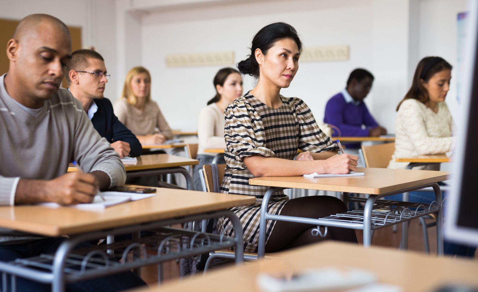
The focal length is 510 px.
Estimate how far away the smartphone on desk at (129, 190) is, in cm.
156.3
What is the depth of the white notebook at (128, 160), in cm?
257.3
